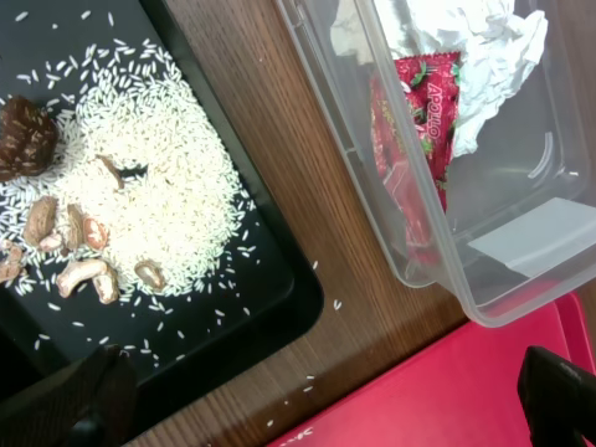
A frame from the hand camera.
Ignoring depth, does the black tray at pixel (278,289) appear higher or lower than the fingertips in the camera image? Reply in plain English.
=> The black tray at pixel (278,289) is higher in the camera image.
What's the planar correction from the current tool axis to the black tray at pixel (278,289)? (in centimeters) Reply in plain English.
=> The alignment correction needed for the black tray at pixel (278,289) in the end effector's frame is 3.4 cm to the left and 9.2 cm down.
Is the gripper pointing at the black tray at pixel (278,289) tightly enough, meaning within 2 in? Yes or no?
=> no
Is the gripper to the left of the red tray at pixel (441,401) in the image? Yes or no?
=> yes
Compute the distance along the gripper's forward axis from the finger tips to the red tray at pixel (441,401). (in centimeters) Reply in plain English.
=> Depth-wise, along the approach, the red tray at pixel (441,401) lies in front of the fingers by 17.2 cm.
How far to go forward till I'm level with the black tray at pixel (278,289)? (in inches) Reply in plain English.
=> Only counting the approach direction, the black tray at pixel (278,289) is forward of the fingertip plane by 6.4 in.
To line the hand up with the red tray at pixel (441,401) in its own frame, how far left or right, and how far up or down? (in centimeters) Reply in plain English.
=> Aligning the claw with the red tray at pixel (441,401) in the gripper frame takes 9.7 cm to the right and 21.6 cm down.
